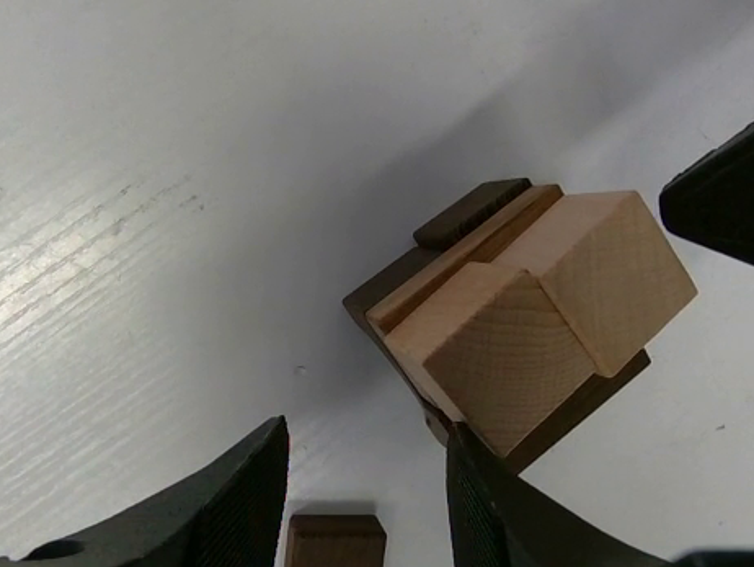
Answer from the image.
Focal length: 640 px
The tan block seen at (599,255) is the target. Which way does the dark brown block seen at (335,553) have to move in the image to reach it, right or left?
right

The dark brown block seen at (335,553) stays put; to reach it, must the tan block seen at (599,255) move farther from the camera or closer to it?
farther

Taking the dark brown block seen at (335,553) as the starting point, is the tan block seen at (599,255) up or down in the frame?
up

